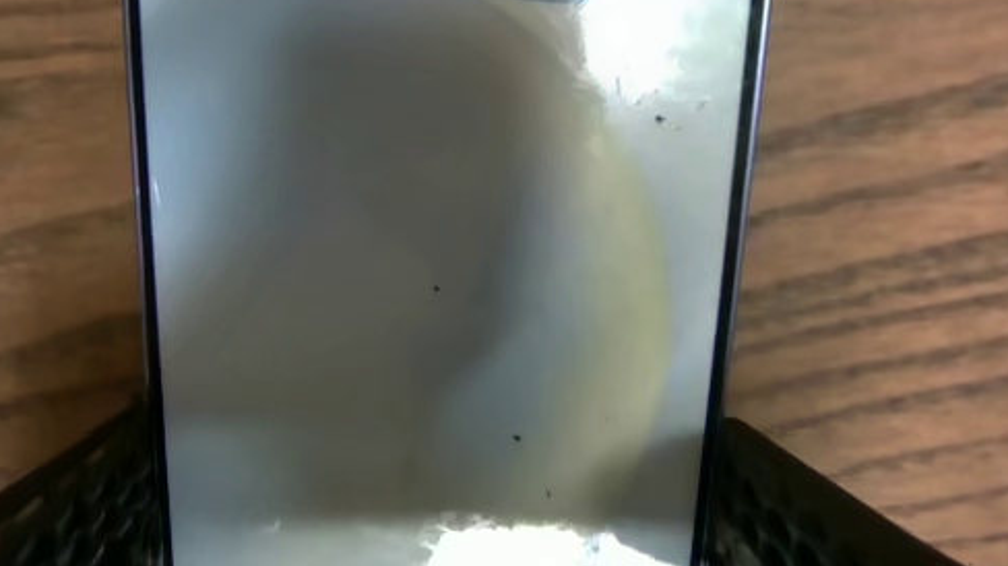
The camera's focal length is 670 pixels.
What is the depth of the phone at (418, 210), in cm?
8.5
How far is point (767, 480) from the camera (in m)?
0.078
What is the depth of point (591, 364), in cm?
8.7
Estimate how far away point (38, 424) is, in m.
0.099
